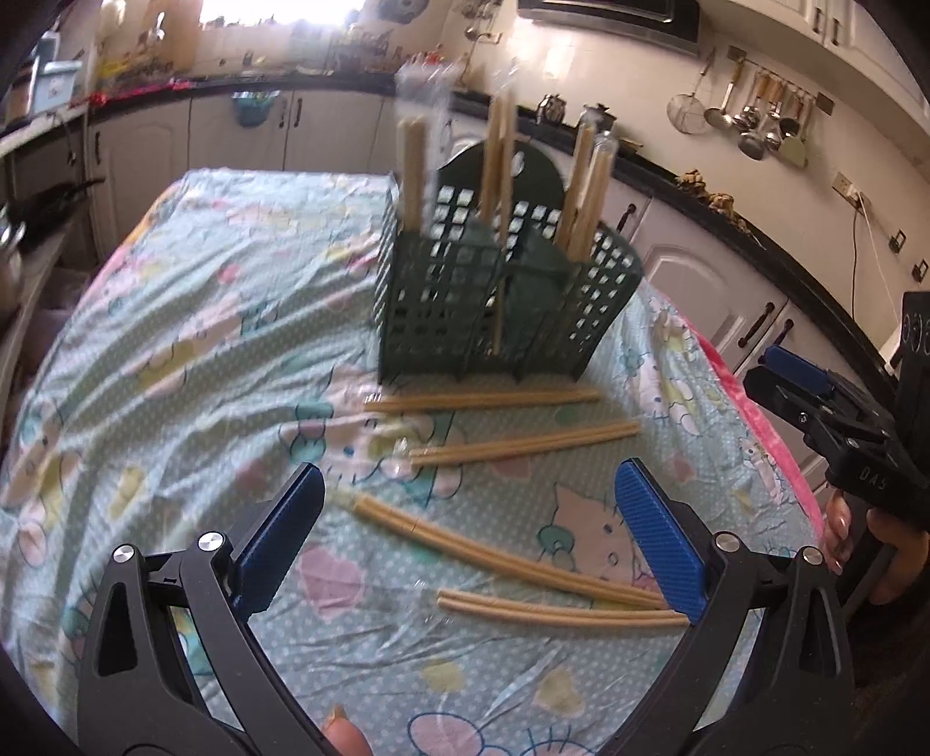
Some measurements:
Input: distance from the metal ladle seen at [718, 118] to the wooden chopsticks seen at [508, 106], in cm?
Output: 126.1
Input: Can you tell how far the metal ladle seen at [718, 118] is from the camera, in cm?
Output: 77.3
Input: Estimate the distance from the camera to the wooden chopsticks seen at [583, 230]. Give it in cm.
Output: 26.1
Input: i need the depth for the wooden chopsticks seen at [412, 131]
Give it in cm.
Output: 11.3
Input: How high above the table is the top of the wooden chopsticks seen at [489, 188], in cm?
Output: 17.6
